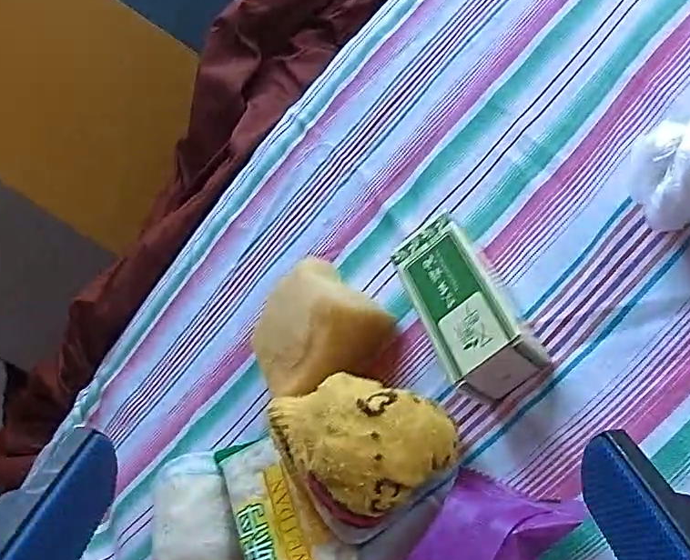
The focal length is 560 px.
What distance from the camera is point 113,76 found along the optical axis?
641mm

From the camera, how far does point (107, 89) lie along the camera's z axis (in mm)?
646

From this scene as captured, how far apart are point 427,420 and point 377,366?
61 mm

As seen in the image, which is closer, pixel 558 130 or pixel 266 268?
pixel 558 130

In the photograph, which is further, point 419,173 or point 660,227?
point 419,173

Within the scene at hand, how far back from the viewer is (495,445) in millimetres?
189

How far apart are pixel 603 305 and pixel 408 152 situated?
0.140 m

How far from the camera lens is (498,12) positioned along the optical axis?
0.269 metres

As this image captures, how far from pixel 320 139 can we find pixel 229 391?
166 millimetres

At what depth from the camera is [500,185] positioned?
0.230 metres

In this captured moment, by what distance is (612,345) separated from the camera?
0.170m

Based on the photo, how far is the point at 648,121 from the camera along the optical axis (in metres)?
0.186

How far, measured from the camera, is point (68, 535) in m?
0.078

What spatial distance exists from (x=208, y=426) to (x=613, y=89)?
279 mm

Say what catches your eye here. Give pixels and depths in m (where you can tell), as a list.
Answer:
- green box (470, 324)
- sponge (319, 328): 0.243 m
- yellow spotted cloth (365, 442)

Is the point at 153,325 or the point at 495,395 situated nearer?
the point at 495,395

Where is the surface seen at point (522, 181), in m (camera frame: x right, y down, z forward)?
(0.074, -0.041, 0.222)

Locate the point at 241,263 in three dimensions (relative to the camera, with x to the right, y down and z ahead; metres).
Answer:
(-0.067, -0.011, 0.360)
